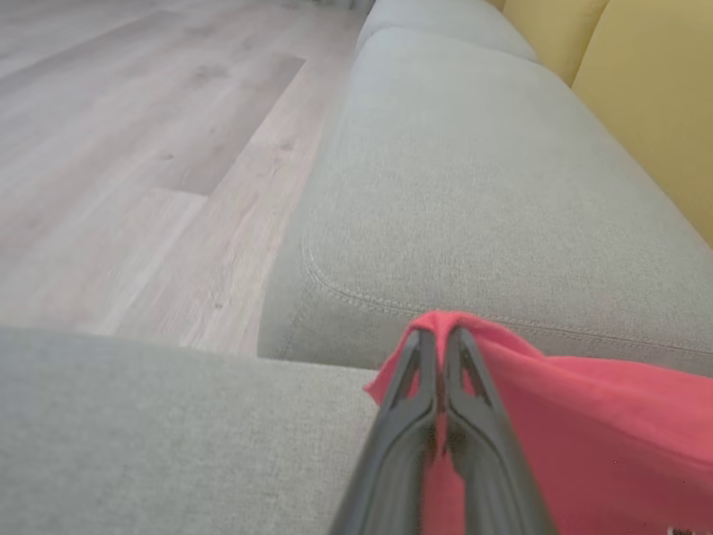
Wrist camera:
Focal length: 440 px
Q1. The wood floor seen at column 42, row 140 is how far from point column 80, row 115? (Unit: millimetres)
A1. around 165 mm

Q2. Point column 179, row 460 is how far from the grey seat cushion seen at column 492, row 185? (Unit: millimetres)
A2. around 426 mm

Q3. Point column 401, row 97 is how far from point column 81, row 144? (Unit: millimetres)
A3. around 869 mm

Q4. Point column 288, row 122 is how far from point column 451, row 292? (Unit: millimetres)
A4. around 1249 mm

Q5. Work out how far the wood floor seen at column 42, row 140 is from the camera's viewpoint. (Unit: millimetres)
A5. around 1191 mm

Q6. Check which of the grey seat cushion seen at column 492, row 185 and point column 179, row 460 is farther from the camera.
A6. the grey seat cushion seen at column 492, row 185

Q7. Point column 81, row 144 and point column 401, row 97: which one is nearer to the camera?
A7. point column 401, row 97

